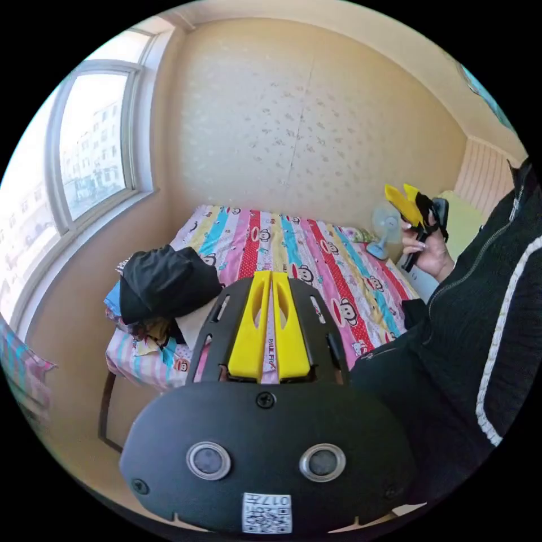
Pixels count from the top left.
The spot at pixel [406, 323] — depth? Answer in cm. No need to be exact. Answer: 86 centimeters
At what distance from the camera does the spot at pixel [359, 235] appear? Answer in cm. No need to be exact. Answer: 157 centimeters
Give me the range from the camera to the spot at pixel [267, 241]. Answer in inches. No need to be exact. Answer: 49 inches
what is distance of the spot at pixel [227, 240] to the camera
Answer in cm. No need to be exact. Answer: 116 centimeters
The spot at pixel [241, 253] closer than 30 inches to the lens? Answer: no
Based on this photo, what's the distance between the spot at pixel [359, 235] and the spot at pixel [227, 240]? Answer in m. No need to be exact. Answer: 1.37 meters
